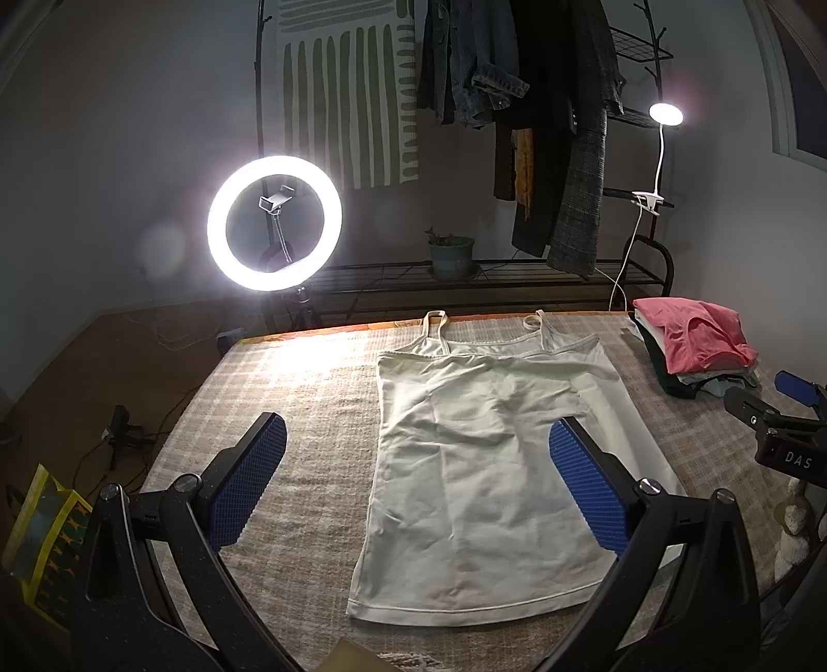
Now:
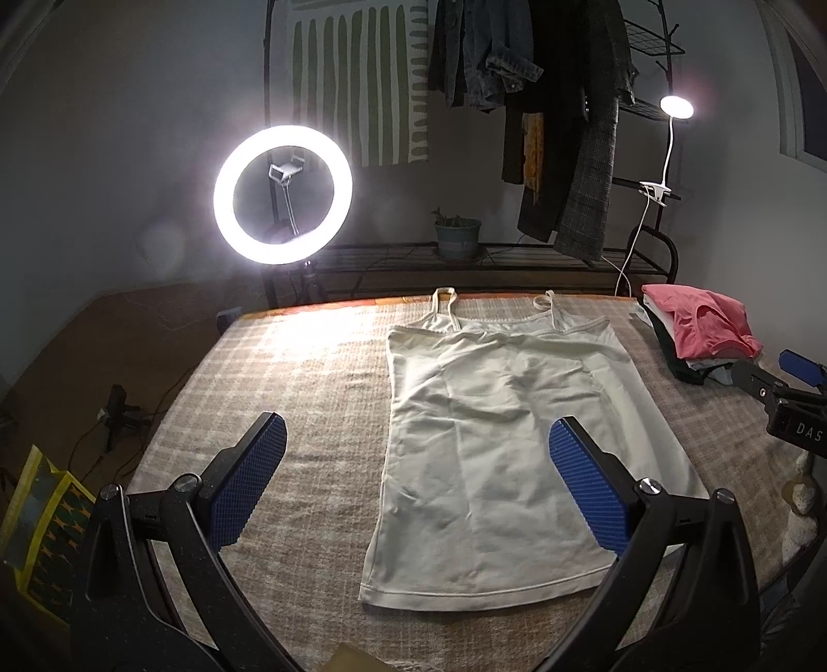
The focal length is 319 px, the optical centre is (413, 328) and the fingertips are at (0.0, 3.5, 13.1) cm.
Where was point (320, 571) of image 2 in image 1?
[311, 587]
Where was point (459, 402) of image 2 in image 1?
[445, 427]
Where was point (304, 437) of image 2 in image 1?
[298, 461]
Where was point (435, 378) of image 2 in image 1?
[423, 403]
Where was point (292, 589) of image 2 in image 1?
[285, 603]
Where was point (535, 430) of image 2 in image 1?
[519, 453]
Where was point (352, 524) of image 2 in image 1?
[341, 544]
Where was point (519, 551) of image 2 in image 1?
[499, 571]
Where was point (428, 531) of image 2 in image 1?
[411, 551]
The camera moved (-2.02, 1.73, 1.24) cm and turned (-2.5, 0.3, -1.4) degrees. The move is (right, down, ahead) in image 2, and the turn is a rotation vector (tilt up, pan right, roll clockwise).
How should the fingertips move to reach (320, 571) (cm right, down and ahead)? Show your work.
Same point in image 1: (311, 587)
Lens distortion: too large to triangulate
Depth by eye ≈ 20.9 cm
Right of the camera ≈ -8.2 cm
Down from the camera ≈ 21.3 cm
Offset = (right, down, depth) - fingertips = (-8.2, 21.3, 20.9) - (0.0, 3.5, 13.1) = (-8.2, 17.8, 7.8) cm
Between the fingers? no
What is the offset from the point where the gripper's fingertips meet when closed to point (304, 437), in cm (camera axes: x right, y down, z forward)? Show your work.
Same point in image 1: (298, 461)
Lens distortion: too large to triangulate
Depth by eye ≈ 34.2 cm
Right of the camera ≈ -12.7 cm
Down from the camera ≈ 12.7 cm
Offset = (right, down, depth) - fingertips = (-12.7, 12.7, 34.2) - (0.0, 3.5, 13.1) = (-12.7, 9.2, 21.1) cm
Between the fingers? no
